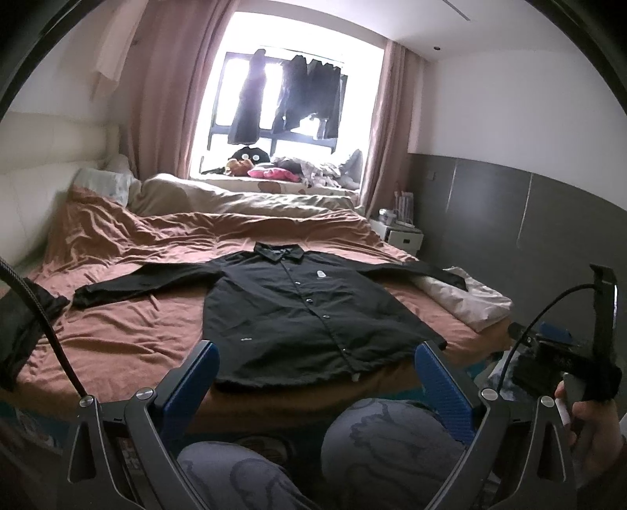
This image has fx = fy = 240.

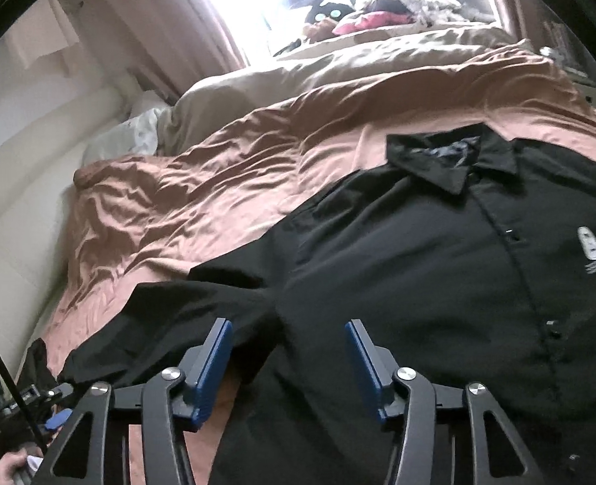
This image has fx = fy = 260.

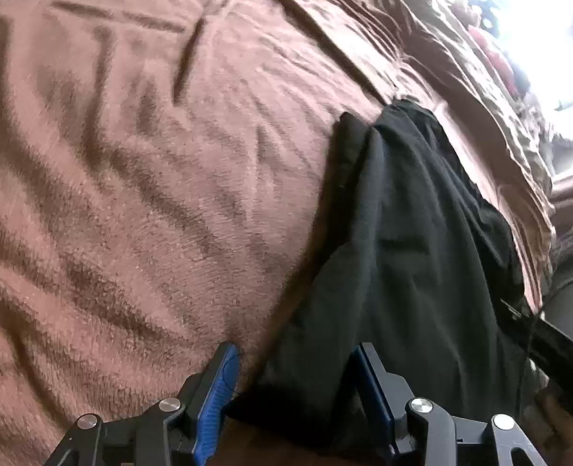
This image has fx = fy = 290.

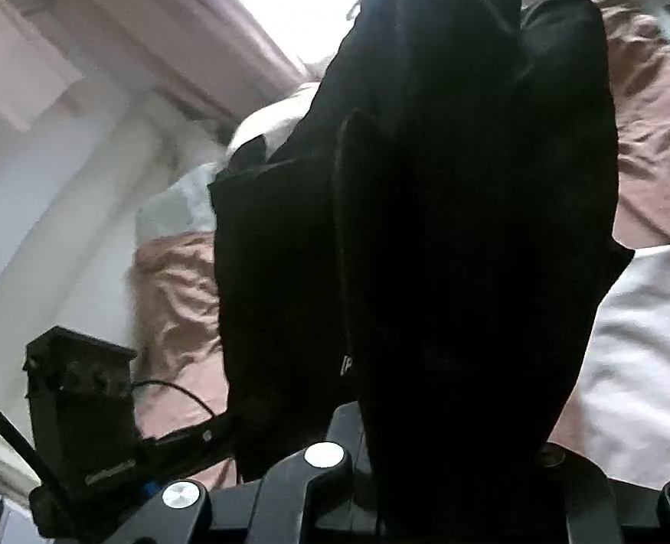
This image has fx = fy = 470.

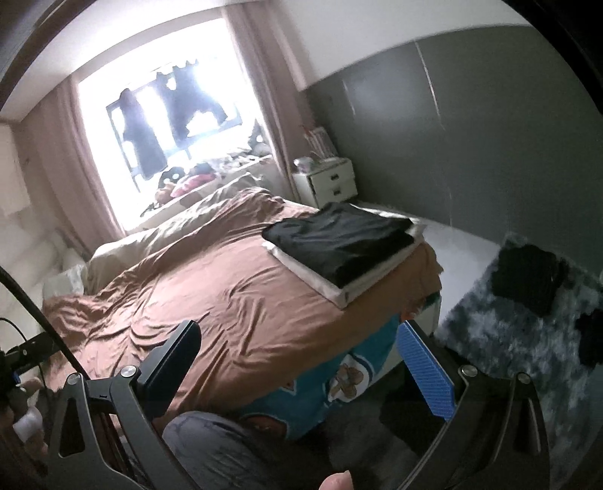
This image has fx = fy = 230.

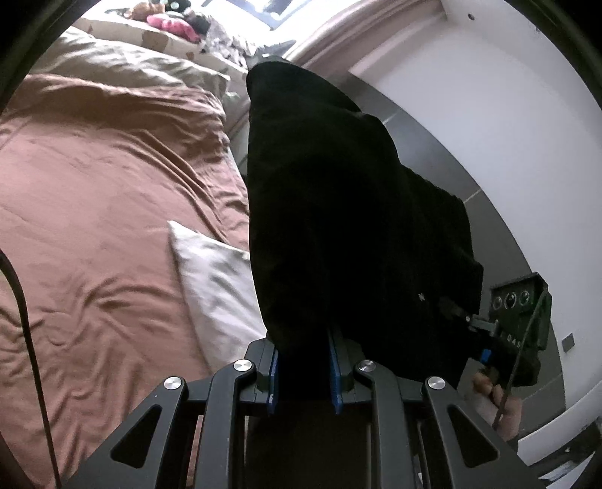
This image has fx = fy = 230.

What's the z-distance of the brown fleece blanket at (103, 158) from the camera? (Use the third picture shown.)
Close to 0.11 metres.
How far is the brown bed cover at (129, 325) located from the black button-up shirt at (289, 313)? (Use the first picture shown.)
It comes to 0.35 metres.
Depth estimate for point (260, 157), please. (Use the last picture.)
Estimated at 0.11 metres.
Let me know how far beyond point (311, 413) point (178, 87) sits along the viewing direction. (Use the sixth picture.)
Just about 0.49 metres.
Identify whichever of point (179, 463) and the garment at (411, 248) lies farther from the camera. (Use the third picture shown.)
The garment at (411, 248) is the more distant one.
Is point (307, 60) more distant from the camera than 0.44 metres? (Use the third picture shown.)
no
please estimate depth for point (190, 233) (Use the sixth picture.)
Looks like 0.40 metres.
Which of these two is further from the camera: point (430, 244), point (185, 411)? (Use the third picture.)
Point (430, 244) is the farther one.
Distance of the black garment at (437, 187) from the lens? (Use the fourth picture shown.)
0.08 metres from the camera.
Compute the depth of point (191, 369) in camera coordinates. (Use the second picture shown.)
Estimated at 0.08 metres.
